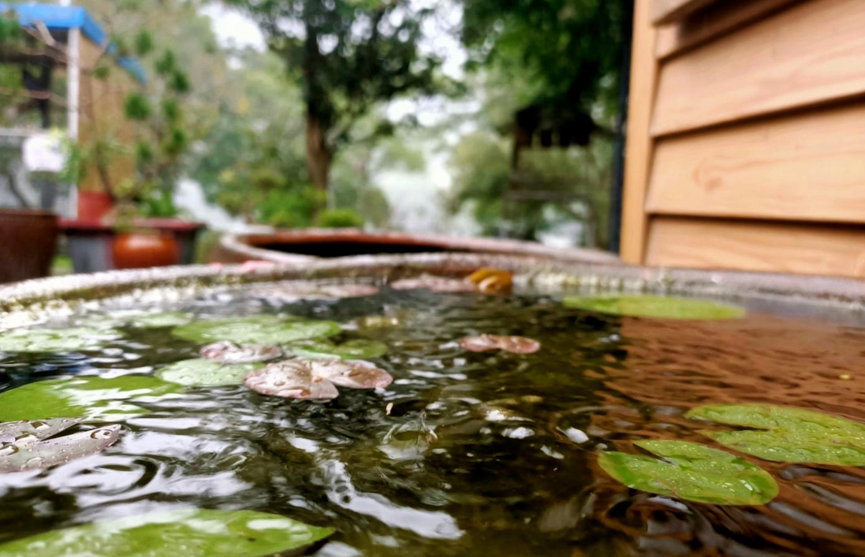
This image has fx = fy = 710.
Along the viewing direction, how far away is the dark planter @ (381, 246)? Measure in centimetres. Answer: 143.2 cm or so.
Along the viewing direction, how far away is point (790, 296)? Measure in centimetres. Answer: 81.1 cm or so.
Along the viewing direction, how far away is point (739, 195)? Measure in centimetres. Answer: 104.6 cm or so.
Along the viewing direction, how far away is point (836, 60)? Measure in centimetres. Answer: 89.3 cm or so.
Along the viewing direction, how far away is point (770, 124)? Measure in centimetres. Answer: 100.2 cm or so.
